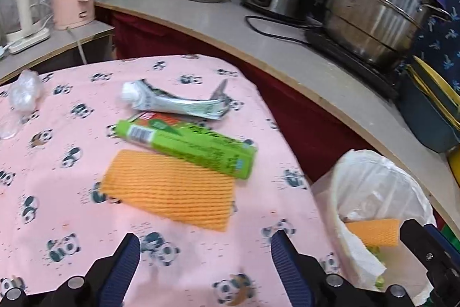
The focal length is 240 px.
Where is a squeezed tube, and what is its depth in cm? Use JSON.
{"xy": [173, 101], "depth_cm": 26.8}
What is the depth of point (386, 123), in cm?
36.2
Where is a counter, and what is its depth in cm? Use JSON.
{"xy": [12, 199], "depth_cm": 20.7}
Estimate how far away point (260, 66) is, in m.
0.403
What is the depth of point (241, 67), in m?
0.441
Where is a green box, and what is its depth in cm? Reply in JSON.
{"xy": [187, 145], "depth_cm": 25.2}
